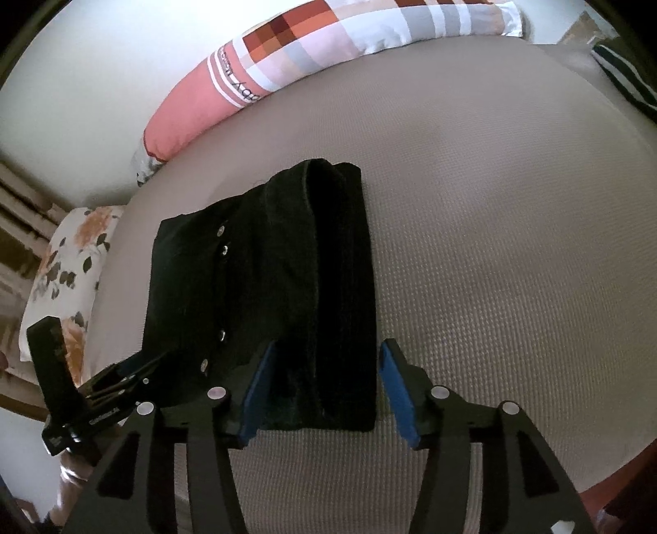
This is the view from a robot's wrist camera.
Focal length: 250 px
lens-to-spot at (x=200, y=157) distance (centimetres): 42.1
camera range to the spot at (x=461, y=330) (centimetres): 13.2
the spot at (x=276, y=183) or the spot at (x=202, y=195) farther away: spot at (x=202, y=195)
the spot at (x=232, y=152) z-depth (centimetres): 35.4
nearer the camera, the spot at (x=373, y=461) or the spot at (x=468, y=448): spot at (x=468, y=448)
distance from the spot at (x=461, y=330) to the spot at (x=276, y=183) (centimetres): 14.9
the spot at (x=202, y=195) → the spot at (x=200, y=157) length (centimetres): 15.4
